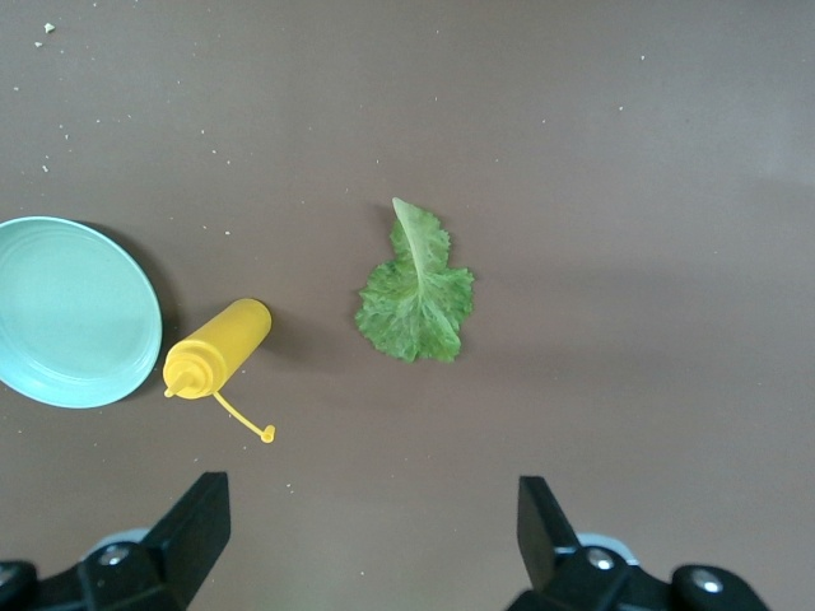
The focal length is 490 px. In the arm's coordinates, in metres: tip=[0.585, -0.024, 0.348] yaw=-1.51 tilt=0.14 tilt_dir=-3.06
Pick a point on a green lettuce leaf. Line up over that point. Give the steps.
Green lettuce leaf: at (417, 299)
Spot straight below the gripper: (395, 282)
Offset right in the picture ≈ 0.022 m
Offset up in the picture ≈ -0.015 m
Picture right, in the arm's axes = (cos(yaw), sin(yaw)) = (cos(-1.51), sin(-1.51)) = (0.061, -0.998)
Picture up, in the arm's axes = (-sin(yaw), cos(yaw)) = (0.998, 0.061)
Move = offset right × picture right + offset up × picture up = 0.022 × (0.061, -0.998) + (-0.015) × (0.998, 0.061) = (-0.014, -0.023) m
New position = tip + move = (0.585, -0.024) + (-0.014, -0.023) = (0.571, -0.047) m
Length of the move = √((-0.014)² + (-0.023)²) = 0.027 m
Already lined up (within 0.02 m)? 0.027 ≥ 0.02, so no
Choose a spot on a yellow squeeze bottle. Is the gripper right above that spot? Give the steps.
Yellow squeeze bottle: at (205, 359)
Spot straight below the gripper: (395, 282)
Offset right in the picture ≈ -0.140 m
Offset up in the picture ≈ -0.030 m
Picture right, in the arm's axes = (cos(yaw), sin(yaw)) = (cos(-1.51), sin(-1.51)) = (0.061, -0.998)
Picture up, in the arm's axes = (-sin(yaw), cos(yaw)) = (0.998, 0.061)
Move = offset right × picture right + offset up × picture up = -0.140 × (0.061, -0.998) + (-0.030) × (0.998, 0.061) = (-0.038, 0.138) m
New position = tip + move = (0.585, -0.024) + (-0.038, 0.138) = (0.547, 0.114) m
Length of the move = √((-0.038)² + 0.138²) = 0.143 m
Lined up (within 0.02 m)? 0.143 ≥ 0.02, so no
